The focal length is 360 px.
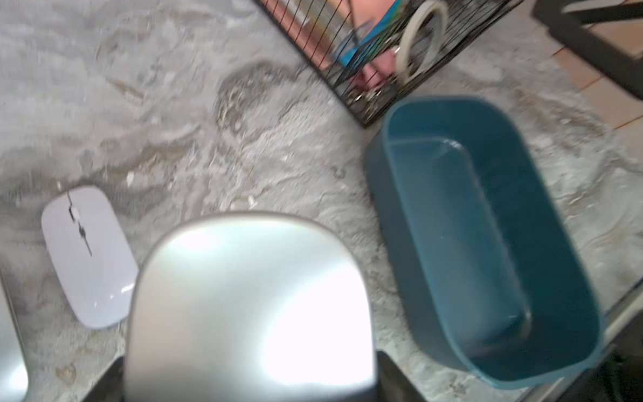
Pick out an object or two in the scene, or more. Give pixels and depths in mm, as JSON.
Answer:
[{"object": "white mouse", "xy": [85, 256], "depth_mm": 265}, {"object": "storage box", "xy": [470, 233], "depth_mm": 436}, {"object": "silver mouse", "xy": [246, 311], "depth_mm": 76}]

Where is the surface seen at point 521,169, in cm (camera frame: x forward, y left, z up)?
(42.8, -20.3, 3.5)

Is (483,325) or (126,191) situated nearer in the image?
(126,191)

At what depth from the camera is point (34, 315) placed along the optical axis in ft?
0.849

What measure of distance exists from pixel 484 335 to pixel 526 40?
41.9cm

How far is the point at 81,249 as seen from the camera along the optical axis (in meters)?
0.265

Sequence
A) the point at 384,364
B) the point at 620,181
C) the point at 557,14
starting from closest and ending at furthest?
the point at 384,364 → the point at 557,14 → the point at 620,181

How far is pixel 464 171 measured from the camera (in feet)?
1.517

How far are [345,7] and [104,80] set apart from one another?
0.290 m

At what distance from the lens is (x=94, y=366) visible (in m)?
0.268

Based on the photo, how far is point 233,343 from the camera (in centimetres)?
7.4

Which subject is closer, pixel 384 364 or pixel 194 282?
pixel 194 282

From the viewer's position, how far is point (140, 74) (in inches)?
13.45

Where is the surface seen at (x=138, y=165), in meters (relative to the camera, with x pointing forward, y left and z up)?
(0.317, 0.174, 0.031)

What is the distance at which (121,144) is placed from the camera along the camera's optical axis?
0.316 meters

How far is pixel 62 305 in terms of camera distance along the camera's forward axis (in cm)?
26.8

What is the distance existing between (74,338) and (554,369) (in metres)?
0.383

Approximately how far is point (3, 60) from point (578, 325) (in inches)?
23.04
